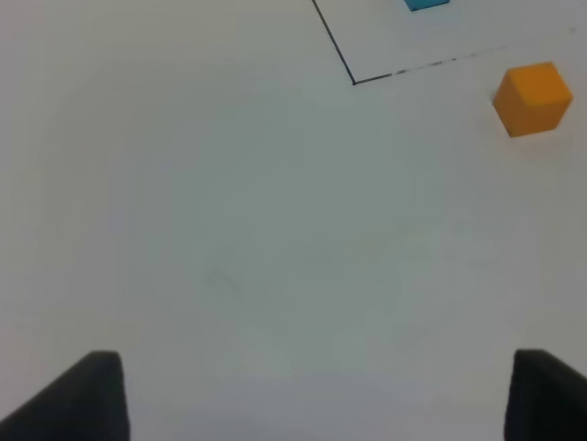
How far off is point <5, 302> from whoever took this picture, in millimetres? 419 millimetres
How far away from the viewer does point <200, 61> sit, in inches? 21.0 inches
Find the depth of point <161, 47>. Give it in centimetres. 54.0 centimetres
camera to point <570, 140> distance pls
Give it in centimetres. 49.0 centimetres
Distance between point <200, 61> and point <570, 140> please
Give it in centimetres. 31.6 centimetres
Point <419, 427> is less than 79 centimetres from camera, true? yes
